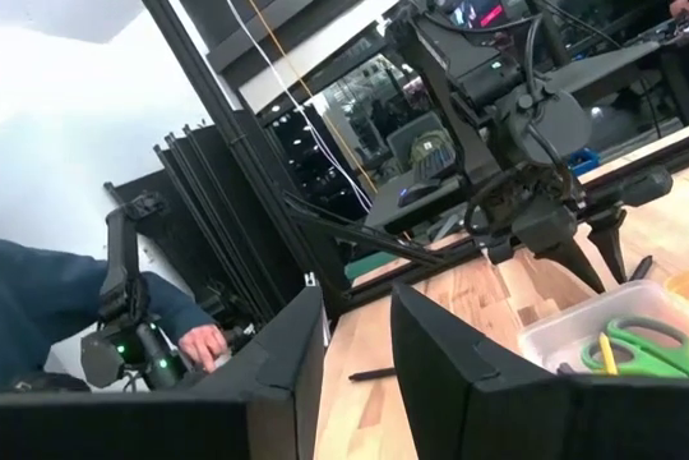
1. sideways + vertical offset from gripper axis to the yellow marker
right by 23.4 centimeters, down by 16.8 centimeters
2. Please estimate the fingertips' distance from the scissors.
35.6 centimeters
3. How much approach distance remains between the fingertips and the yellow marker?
18.6 centimeters
